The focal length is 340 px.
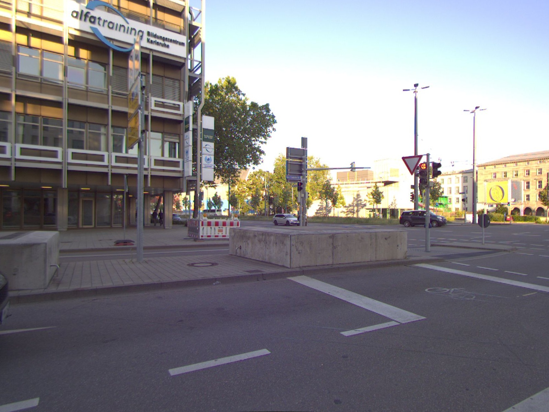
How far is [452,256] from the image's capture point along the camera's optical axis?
10183 millimetres

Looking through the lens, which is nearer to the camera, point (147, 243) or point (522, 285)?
point (522, 285)

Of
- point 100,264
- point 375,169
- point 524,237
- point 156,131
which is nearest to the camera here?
point 100,264

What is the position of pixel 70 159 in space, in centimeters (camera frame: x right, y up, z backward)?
(-1265, 278, -2111)

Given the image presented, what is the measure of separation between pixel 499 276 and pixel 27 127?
1172 inches

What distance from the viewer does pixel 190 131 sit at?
2846cm

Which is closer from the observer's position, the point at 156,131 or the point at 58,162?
the point at 58,162

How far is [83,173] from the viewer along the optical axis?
2249 cm

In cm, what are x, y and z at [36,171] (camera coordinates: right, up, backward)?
(-1468, 207, -2100)

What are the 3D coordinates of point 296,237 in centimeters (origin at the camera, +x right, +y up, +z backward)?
(51, -69, -773)

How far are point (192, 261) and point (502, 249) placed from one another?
1110 cm

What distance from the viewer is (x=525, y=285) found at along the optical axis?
6.56 metres

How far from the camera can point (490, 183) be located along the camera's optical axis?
72263mm

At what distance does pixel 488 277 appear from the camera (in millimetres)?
7167

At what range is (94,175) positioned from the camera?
2278 cm

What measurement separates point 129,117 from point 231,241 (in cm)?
441

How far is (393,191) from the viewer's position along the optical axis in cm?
7742

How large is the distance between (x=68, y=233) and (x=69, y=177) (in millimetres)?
3724

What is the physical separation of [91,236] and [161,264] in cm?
1434

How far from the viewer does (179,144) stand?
25877 mm

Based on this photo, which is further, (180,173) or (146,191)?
(146,191)

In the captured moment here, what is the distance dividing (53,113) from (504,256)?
24.9 meters

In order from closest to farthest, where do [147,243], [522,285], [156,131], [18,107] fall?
[522,285] → [147,243] → [18,107] → [156,131]
